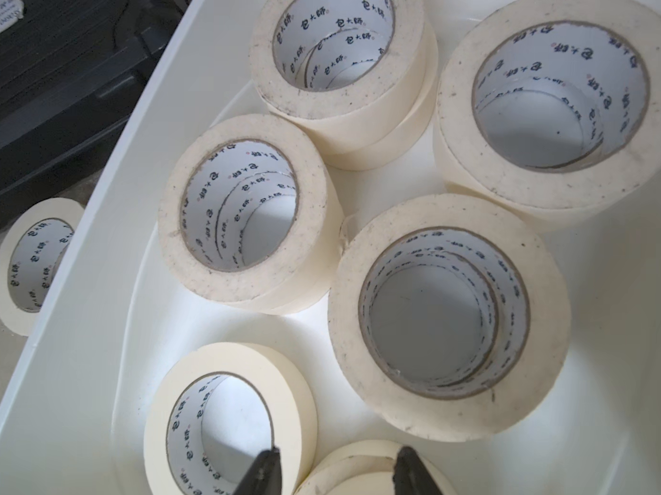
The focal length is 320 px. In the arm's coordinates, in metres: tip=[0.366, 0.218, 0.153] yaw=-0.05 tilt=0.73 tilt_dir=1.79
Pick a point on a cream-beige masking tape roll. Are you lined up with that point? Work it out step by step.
Cream-beige masking tape roll: at (248, 210)
Where the gripper would land, going straight down: (365, 427)
Error right in the image ≈ -0.105 m
Error up in the image ≈ 0.146 m
Image right, in the arm's axes = (cos(yaw), sin(yaw)) = (cos(-0.05), sin(-0.05)) = (0.999, -0.050)
Image up, in the arm's axes = (-sin(yaw), cos(yaw)) = (0.050, 0.999)
Move = error right · image right + error up · image up = -0.105 · (0.999, -0.050) + 0.146 · (0.050, 0.999) = (-0.098, 0.151) m
Goal = tip + move = (0.366, 0.218) + (-0.098, 0.151) = (0.268, 0.369) m
Length of the move = √((-0.098)² + 0.151²) = 0.180 m
Lined up (within 0.02 m)? 0.180 ≥ 0.02, so no
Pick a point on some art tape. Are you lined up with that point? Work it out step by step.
Art tape: at (29, 254)
Where the gripper would land, going straight down: (365, 427)
Error right in the image ≈ -0.323 m
Error up in the image ≈ 0.121 m
Image right, in the arm's axes = (cos(yaw), sin(yaw)) = (cos(-0.05), sin(-0.05)) = (0.999, -0.050)
Image up, in the arm's axes = (-sin(yaw), cos(yaw)) = (0.050, 0.999)
Move = error right · image right + error up · image up = -0.323 · (0.999, -0.050) + 0.121 · (0.050, 0.999) = (-0.317, 0.137) m
Goal = tip + move = (0.366, 0.218) + (-0.317, 0.137) = (0.049, 0.355) m
Length of the move = √((-0.317)² + 0.137²) = 0.345 m
Lined up (within 0.02 m)? 0.345 ≥ 0.02, so no
